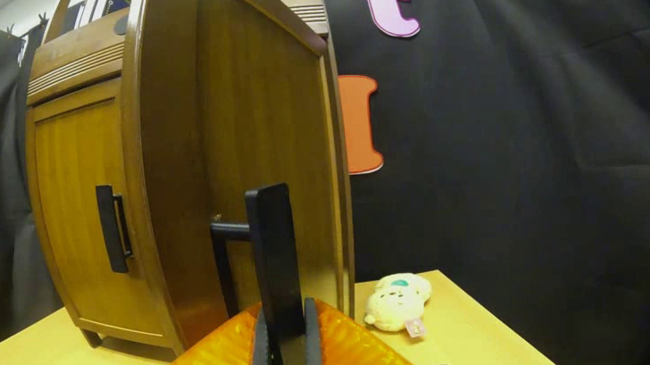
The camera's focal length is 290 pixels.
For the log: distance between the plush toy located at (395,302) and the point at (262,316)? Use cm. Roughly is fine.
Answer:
Close to 56 centimetres.
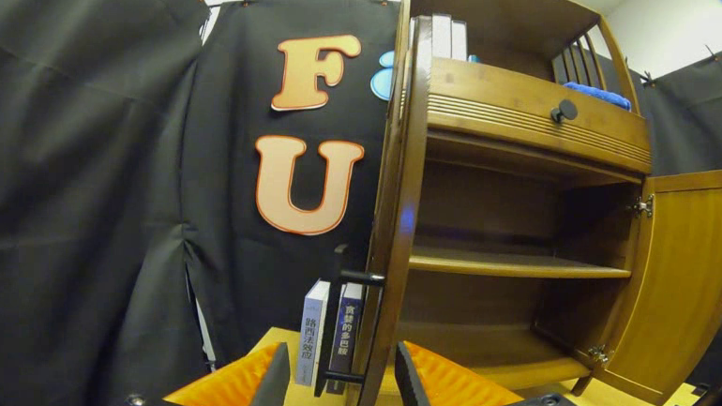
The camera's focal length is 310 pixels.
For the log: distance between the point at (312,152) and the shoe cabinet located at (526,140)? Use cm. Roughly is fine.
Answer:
Close to 60 centimetres.
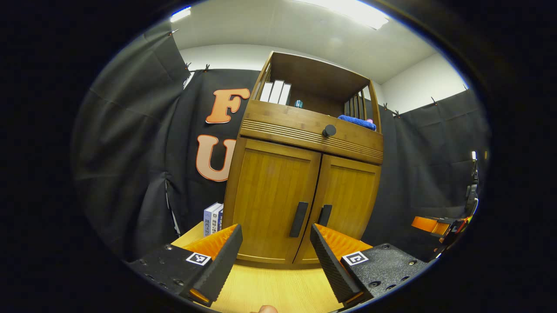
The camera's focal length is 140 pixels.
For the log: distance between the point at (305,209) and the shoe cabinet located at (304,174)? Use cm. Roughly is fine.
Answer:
Close to 13 centimetres.
